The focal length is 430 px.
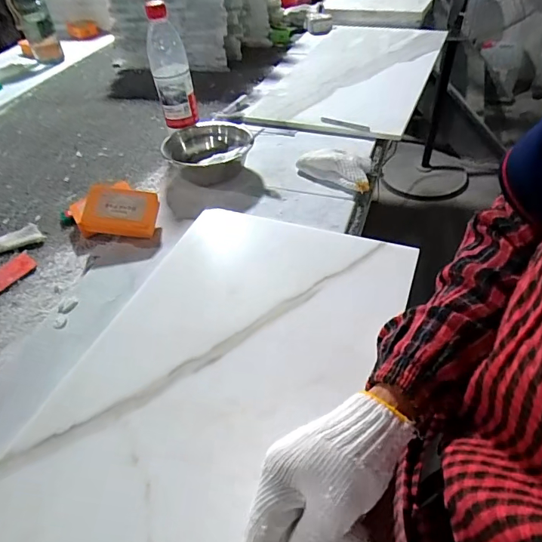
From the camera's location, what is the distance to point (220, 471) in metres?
0.355

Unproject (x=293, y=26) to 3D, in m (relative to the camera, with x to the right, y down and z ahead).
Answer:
(0.067, -0.732, 1.319)

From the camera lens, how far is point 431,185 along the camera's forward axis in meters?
2.026

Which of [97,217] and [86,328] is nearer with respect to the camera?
[86,328]

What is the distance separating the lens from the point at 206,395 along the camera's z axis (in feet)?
1.327

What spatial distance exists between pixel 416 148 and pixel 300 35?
47.15 inches

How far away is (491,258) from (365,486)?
0.196 metres

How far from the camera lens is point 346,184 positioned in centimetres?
65.8

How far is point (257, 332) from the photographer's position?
0.454 meters

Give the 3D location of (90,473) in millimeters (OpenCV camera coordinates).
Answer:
(-152, 171, 351)

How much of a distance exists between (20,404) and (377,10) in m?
1.348

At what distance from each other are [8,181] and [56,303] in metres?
0.389

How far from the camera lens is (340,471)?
0.256 m

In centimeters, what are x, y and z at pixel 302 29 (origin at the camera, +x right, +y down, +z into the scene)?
(9.4, -72.0, 131.8)

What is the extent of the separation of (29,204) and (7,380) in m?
0.373

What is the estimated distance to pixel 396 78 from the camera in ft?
3.400

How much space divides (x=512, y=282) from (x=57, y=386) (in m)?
0.419

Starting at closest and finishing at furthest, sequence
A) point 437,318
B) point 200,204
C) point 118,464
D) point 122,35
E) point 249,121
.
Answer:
point 437,318 < point 118,464 < point 200,204 < point 249,121 < point 122,35

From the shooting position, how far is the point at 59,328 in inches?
19.33

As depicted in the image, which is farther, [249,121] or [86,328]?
[249,121]

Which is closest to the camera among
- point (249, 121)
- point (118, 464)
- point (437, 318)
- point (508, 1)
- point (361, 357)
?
point (437, 318)

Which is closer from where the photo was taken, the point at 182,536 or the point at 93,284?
the point at 182,536

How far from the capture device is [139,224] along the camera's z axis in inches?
23.29
